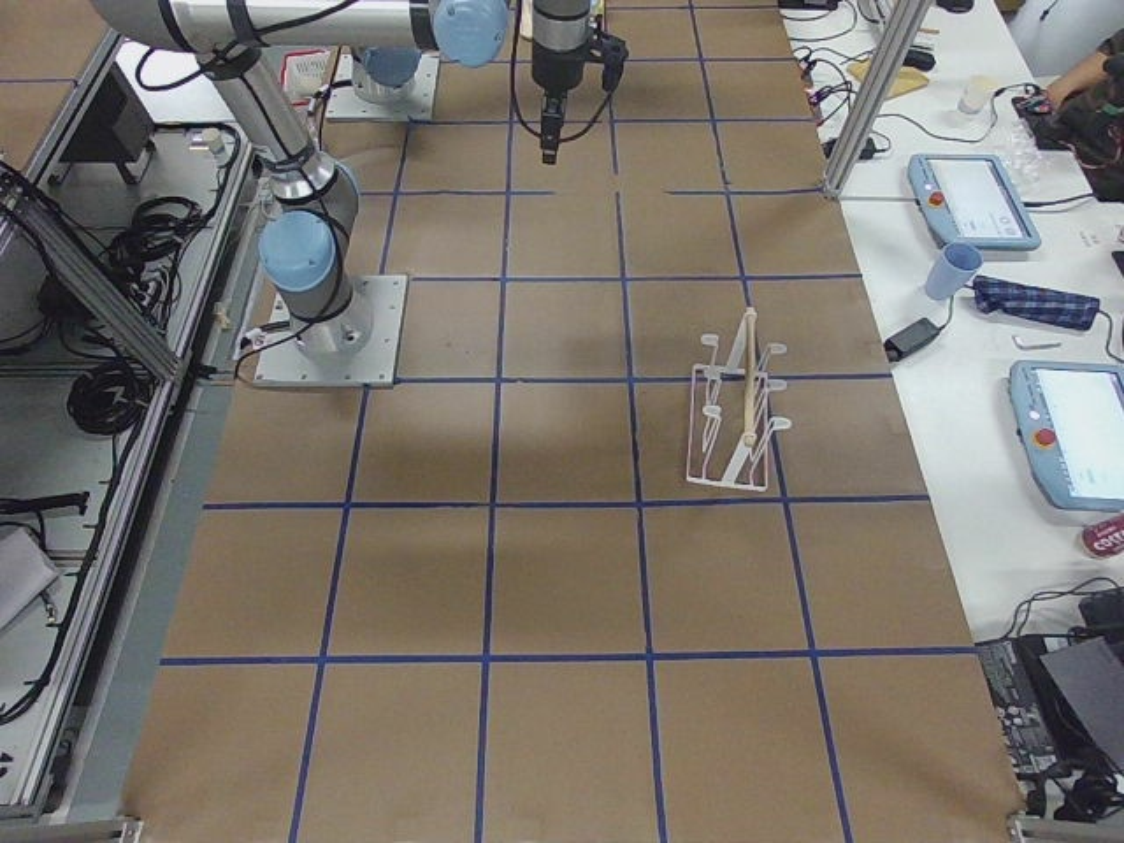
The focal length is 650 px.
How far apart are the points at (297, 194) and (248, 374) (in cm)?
34.5
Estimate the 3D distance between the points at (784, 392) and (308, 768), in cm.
94.6
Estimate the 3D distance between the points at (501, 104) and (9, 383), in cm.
169.6
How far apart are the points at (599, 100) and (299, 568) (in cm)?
125.1
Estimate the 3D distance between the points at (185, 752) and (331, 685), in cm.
20.3
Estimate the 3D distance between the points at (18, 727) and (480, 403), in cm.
137.5
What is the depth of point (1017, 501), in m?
1.14
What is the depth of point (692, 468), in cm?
108.6
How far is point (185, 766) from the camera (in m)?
0.87
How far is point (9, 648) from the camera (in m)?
1.58
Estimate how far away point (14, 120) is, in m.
1.50
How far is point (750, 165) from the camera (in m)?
1.45
